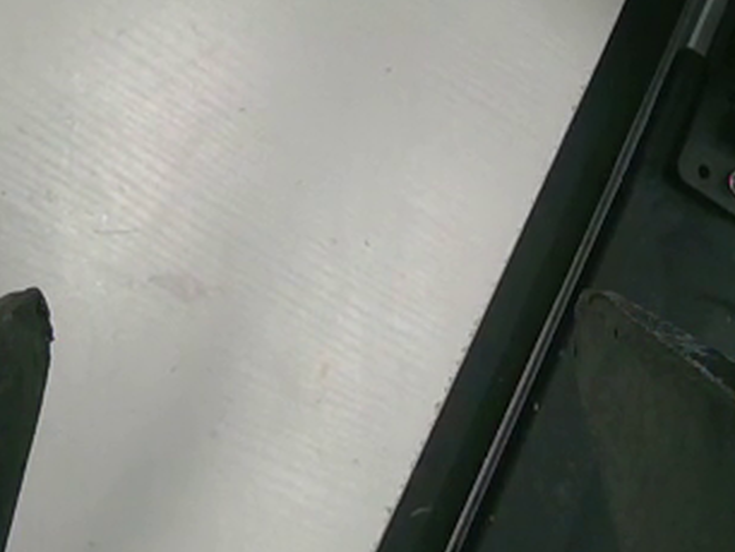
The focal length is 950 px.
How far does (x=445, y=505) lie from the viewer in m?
0.388

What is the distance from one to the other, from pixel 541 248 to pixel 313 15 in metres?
0.138

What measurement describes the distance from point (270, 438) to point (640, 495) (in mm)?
249

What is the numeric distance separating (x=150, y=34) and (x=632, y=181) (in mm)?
217

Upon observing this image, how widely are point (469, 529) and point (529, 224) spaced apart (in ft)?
0.420

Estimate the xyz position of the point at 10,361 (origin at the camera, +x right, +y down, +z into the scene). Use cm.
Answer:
(-5.0, 1.2, 13.0)

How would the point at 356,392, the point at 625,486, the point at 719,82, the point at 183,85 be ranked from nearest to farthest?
the point at 625,486
the point at 183,85
the point at 356,392
the point at 719,82

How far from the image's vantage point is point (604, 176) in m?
0.421

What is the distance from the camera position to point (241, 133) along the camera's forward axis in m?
0.357

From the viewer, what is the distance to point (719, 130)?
0.429 m

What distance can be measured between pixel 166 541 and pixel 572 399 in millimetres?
175

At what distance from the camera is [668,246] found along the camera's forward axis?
0.422 metres

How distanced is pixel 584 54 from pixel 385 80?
0.319 ft

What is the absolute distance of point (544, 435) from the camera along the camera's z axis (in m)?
0.399

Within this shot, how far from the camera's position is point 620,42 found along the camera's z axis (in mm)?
425

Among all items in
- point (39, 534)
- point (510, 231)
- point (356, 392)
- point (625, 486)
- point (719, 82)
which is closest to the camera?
point (625, 486)

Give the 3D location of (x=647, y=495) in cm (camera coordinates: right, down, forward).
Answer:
(3.5, 2.7, 12.0)

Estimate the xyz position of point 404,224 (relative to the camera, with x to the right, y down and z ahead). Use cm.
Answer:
(1.5, -2.1, 38.2)

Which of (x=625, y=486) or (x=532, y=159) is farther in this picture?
(x=532, y=159)

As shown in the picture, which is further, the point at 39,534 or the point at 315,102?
the point at 315,102

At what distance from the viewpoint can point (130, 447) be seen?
1.117 ft

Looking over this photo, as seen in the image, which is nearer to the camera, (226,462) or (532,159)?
(226,462)

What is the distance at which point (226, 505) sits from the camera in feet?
1.157
